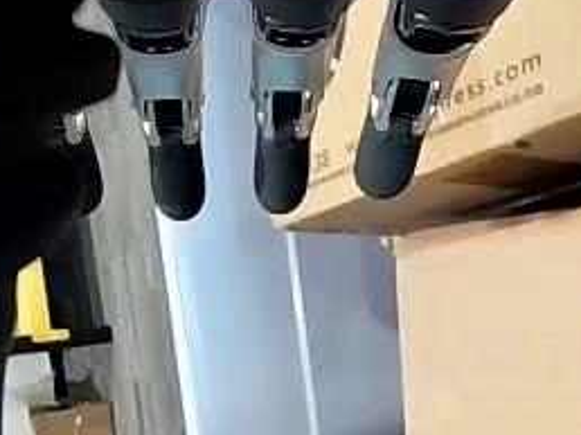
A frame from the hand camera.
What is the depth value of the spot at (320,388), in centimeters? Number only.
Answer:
47.2
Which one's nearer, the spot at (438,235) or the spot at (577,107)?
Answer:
spot at (577,107)
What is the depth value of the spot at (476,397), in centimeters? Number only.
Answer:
37.5
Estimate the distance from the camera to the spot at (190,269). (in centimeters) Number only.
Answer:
44.7
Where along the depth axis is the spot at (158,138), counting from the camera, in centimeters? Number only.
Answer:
16.1
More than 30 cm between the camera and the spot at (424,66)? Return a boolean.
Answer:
False
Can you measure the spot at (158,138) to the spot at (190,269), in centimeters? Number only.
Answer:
29.2
